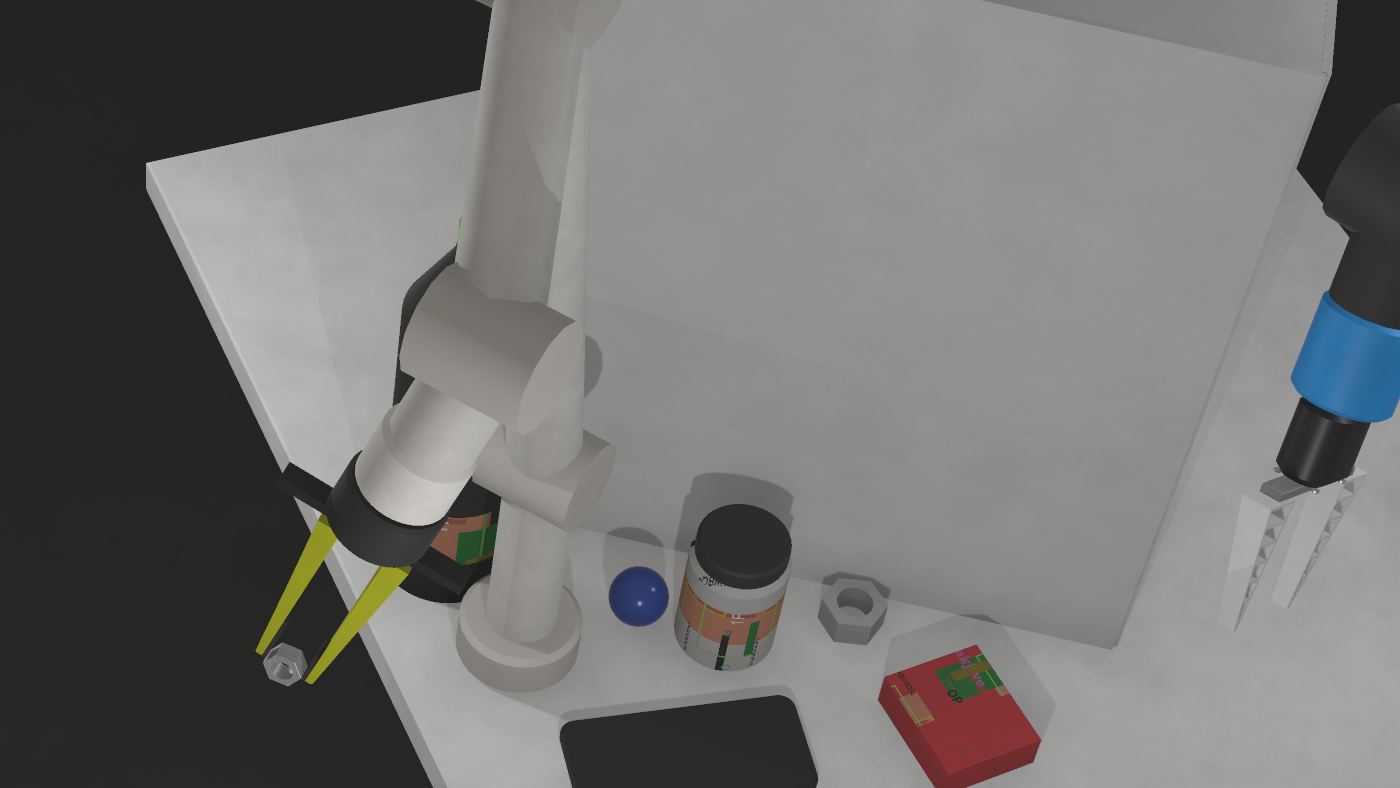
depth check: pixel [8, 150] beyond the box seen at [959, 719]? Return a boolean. True
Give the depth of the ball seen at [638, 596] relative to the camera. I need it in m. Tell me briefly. Roughly 2.1 m.
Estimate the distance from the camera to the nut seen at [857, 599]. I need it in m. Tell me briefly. About 2.2 m.
